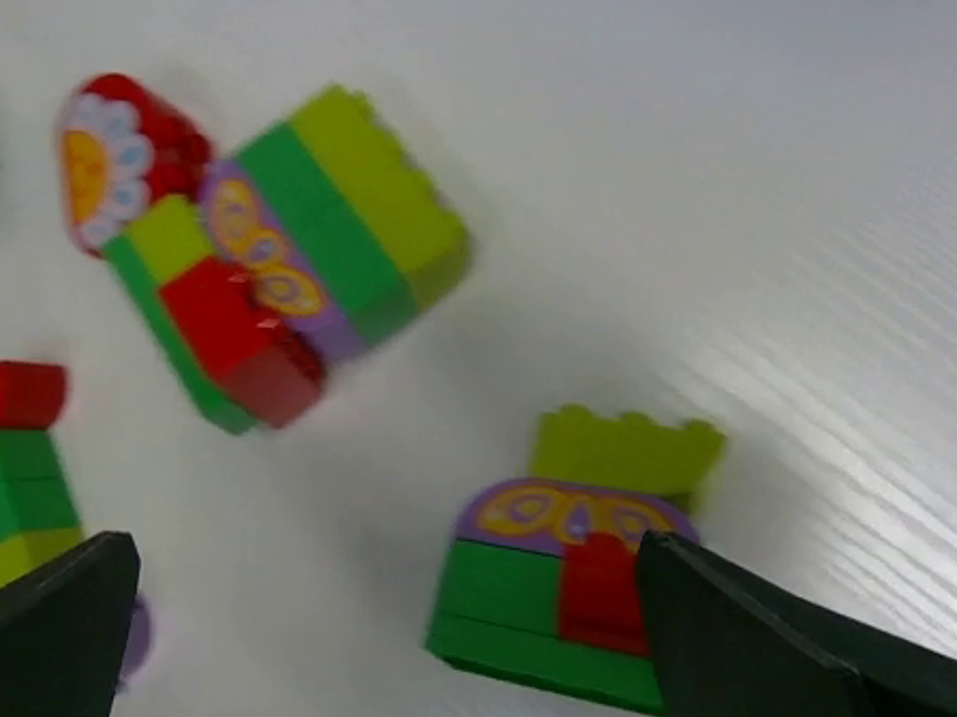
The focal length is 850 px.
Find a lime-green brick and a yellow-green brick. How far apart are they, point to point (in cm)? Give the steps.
Lime-green brick: pixel (356, 148), depth ≈ 24.0 cm
Yellow-green brick: pixel (1, 563), depth ≈ 28.4 cm
Gap in the image plane ≈ 17.5 cm
Depth gap = 28.4 - 24.0 = 4.4 cm
Total distance = √(gap in the image plane² + depth gap²) = √(17.5² + 4.4²) = 18.0 cm
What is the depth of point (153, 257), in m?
0.242
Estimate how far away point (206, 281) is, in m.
0.222
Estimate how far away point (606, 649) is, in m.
0.192
